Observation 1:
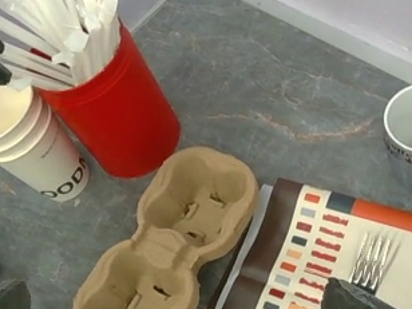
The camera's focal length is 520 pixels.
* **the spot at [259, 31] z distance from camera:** 66.1cm
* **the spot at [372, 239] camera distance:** 46.7cm
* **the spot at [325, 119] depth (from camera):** 56.2cm
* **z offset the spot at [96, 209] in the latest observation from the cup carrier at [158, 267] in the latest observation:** 12.3cm
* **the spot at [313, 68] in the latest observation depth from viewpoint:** 60.4cm
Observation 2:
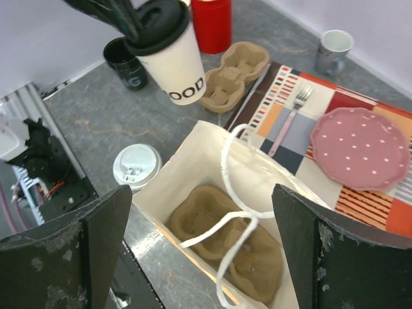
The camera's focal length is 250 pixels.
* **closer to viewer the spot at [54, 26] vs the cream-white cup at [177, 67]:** The cream-white cup at [177, 67]
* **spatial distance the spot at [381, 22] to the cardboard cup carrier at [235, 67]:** 35.1cm
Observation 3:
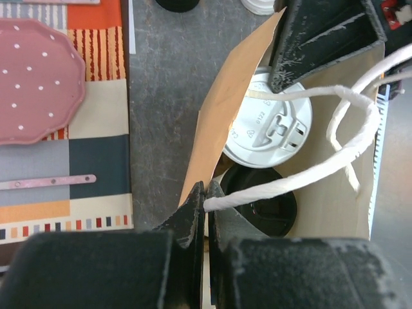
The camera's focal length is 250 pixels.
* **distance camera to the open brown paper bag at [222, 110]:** 17.0cm
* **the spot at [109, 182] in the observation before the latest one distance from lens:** 55.6cm
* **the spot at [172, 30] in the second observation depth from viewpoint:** 28.5cm
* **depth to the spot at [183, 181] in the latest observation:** 40.6cm
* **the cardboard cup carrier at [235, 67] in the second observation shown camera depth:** 59.8cm
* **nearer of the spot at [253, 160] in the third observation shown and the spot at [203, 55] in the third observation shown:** The spot at [253, 160] in the third observation shown
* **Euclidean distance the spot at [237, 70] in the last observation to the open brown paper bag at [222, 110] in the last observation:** 3.2cm
